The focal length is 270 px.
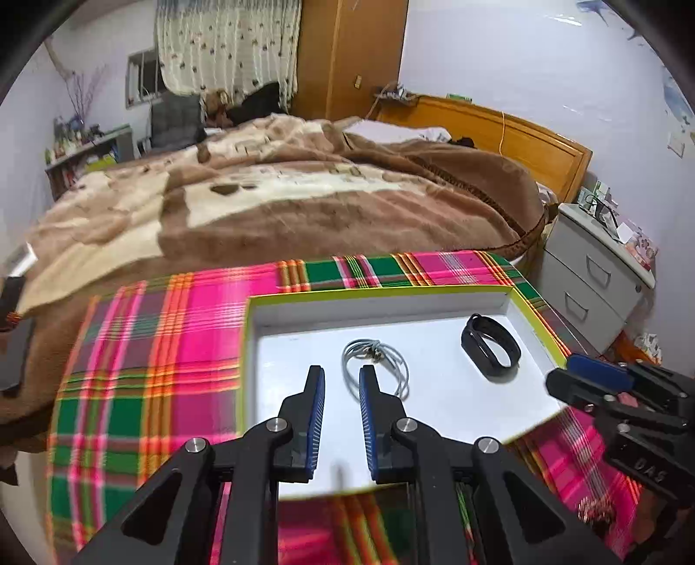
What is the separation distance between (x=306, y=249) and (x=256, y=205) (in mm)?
195

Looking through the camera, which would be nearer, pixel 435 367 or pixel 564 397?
pixel 564 397

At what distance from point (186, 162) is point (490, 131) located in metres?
1.39

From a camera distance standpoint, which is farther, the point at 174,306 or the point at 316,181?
the point at 316,181

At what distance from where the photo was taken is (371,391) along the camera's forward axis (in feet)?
0.33

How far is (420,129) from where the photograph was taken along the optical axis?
125.9 cm

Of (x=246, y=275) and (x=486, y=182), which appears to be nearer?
(x=246, y=275)

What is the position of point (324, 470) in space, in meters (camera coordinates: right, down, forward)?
(-0.013, 0.106, 0.146)

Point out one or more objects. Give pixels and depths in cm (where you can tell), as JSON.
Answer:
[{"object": "black wristband", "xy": [491, 348]}, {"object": "white tray", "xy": [435, 404], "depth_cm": 18.8}, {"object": "silver-grey necklace", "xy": [376, 357]}]

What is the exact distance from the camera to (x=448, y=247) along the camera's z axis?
1.635 ft

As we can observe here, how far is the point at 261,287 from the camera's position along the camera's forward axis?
267 millimetres

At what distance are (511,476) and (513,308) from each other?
0.26 metres

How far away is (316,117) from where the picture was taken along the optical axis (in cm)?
162.0

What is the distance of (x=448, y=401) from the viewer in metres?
0.19

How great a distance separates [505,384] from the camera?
204 millimetres

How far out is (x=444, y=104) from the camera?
3.834 feet

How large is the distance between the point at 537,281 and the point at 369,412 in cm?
90.7

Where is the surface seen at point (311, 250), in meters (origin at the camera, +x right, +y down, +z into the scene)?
(-0.055, -0.089, 0.440)
